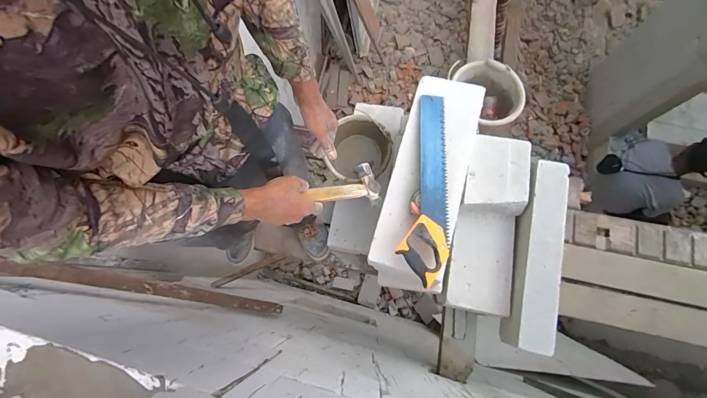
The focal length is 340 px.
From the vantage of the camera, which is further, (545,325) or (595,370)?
(595,370)

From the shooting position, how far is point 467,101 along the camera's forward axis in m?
1.025

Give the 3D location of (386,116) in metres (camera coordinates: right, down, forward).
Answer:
(0.133, -0.336, 1.363)

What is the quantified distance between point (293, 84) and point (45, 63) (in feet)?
1.434

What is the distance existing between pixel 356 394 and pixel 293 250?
710 mm

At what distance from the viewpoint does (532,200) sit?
1135 mm

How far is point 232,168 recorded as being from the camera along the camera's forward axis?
54.2 cm

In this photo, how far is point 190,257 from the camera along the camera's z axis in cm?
187.6

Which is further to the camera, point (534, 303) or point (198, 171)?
point (534, 303)

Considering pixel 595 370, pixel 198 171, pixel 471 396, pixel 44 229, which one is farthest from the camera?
pixel 595 370

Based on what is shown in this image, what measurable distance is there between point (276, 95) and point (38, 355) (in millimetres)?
639

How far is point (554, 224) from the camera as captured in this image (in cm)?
109.2

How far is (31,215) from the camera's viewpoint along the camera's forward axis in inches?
10.87

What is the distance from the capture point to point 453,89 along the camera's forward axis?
1.035 m

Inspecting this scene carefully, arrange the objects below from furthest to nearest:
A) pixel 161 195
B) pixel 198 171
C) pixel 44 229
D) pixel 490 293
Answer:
1. pixel 490 293
2. pixel 198 171
3. pixel 161 195
4. pixel 44 229

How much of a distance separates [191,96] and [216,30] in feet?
0.353

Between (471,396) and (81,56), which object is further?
(471,396)

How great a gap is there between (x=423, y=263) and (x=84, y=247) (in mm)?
652

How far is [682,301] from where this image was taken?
1108 millimetres

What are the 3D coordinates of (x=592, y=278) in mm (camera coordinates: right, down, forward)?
(868, 288, 1223)

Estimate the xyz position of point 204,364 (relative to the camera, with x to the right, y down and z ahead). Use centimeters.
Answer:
(-30.5, 33.8, 68.9)

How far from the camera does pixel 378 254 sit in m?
0.891

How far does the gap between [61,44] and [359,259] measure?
1.191 m
